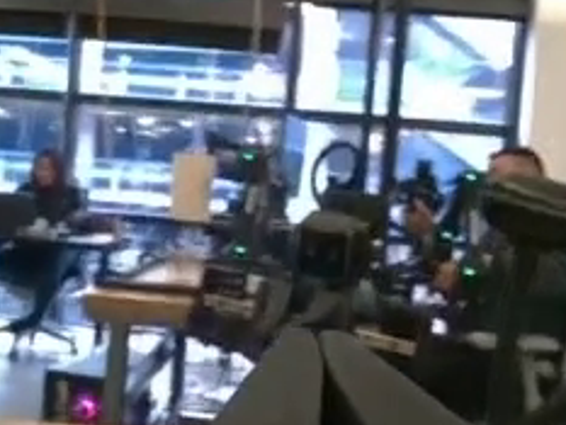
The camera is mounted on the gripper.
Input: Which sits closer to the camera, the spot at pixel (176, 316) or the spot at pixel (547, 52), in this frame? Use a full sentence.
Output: Measured from the camera, the closer of the spot at pixel (176, 316) and the spot at pixel (547, 52) is the spot at pixel (176, 316).
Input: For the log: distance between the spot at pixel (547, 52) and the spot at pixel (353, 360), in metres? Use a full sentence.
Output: The distance separating the spot at pixel (547, 52) and the spot at pixel (353, 360) is roughly 4.51 m.
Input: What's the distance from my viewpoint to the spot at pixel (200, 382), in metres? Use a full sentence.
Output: The spot at pixel (200, 382) sits 3.05 m from the camera.
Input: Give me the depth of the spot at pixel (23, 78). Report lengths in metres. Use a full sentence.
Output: The distance between the lens and the spot at pixel (23, 78) is 4.58 m.
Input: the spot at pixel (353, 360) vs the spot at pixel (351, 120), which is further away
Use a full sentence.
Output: Looking at the spot at pixel (353, 360) and the spot at pixel (351, 120), the one further back is the spot at pixel (351, 120).
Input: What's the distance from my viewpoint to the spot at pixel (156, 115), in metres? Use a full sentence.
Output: The distance from the camera to the spot at pixel (156, 115) is 4.57 m.
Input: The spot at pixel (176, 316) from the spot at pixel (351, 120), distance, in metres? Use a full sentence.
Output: The direct distance between the spot at pixel (176, 316) and the spot at pixel (351, 120) works out to 2.89 m.
